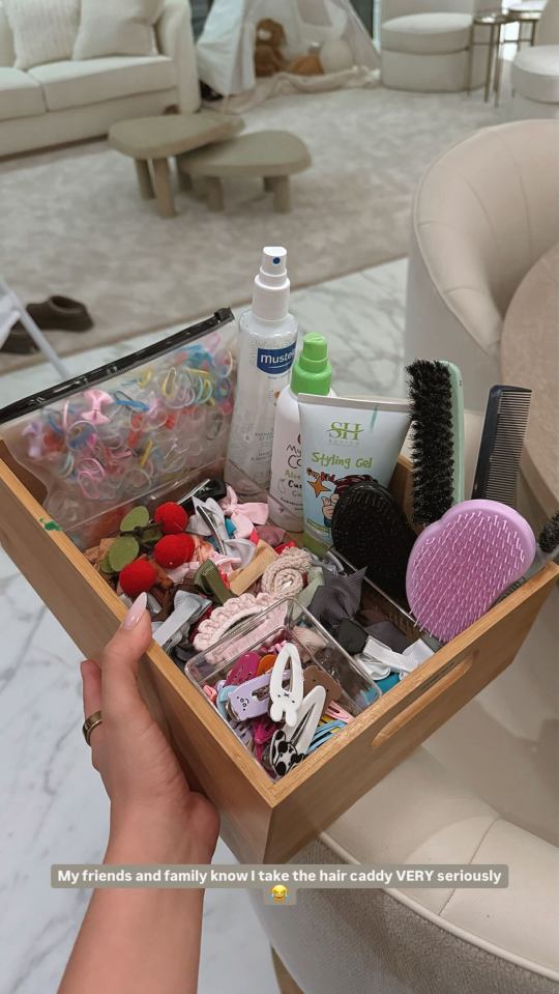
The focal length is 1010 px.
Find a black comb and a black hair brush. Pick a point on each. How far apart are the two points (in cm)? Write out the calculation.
Black comb: pixel (502, 444), depth ≈ 70.0 cm
Black hair brush: pixel (435, 437), depth ≈ 70.1 cm
Gap across the image ≈ 4.7 cm
Depth gap = 70.1 - 70.0 = 0.1 cm
Straight-line distance = sqrt(gap across the image^2 + depth gap^2) = sqrt(4.7^2 + 0.1^2) = 4.7 cm
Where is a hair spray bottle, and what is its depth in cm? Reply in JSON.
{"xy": [261, 370], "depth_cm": 78.3}
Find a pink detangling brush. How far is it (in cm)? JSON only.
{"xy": [466, 565], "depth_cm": 68.3}
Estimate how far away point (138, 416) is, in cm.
79.9
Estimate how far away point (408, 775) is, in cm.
73.6
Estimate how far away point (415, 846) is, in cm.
68.7
